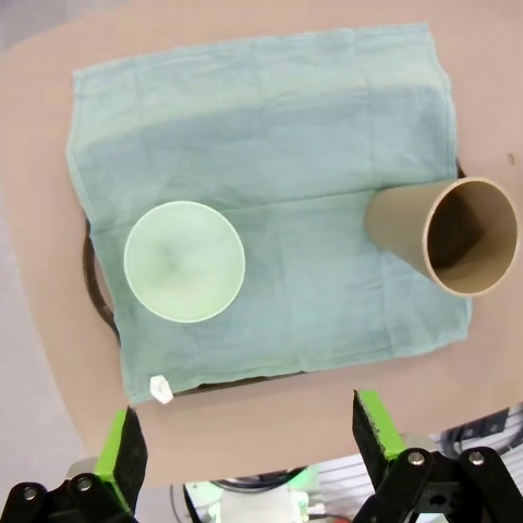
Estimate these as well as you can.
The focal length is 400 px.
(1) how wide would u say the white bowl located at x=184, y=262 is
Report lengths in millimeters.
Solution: 120 mm
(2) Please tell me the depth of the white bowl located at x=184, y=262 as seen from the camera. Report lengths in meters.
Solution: 0.40 m
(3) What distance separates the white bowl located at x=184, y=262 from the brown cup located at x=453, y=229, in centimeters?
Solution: 27 cm
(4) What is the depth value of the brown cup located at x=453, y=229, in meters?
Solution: 0.36 m
